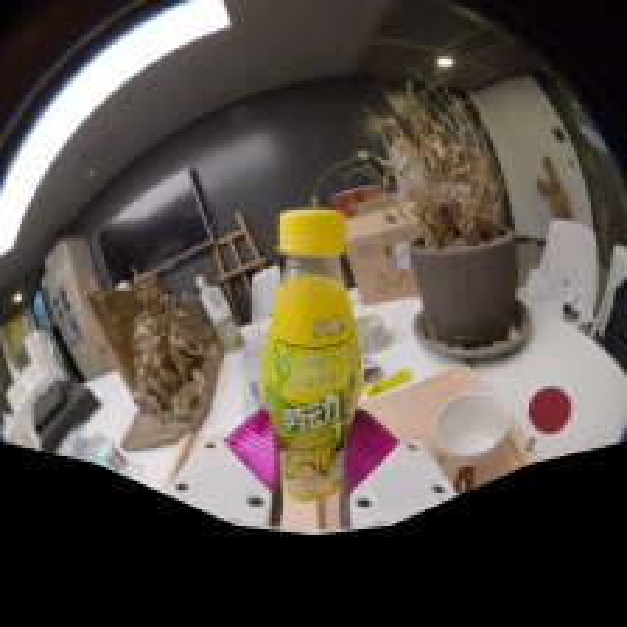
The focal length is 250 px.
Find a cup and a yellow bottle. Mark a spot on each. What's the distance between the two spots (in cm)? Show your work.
Cup: pixel (471, 432), depth ≈ 23.8 cm
Yellow bottle: pixel (312, 359), depth ≈ 9.8 cm
Difference in the image plane ≈ 24.6 cm
Depth difference = 23.8 - 9.8 = 14.0 cm
Total distance = √(difference in the image plane² + depth difference²) = √(24.6² + 14.0²) = 28.3 cm
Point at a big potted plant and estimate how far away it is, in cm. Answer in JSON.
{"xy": [457, 202], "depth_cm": 34.6}
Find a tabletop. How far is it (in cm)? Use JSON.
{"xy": [396, 354], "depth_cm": 49.2}
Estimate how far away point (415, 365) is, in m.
0.434
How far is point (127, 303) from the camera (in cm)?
59.9
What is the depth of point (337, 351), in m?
0.101
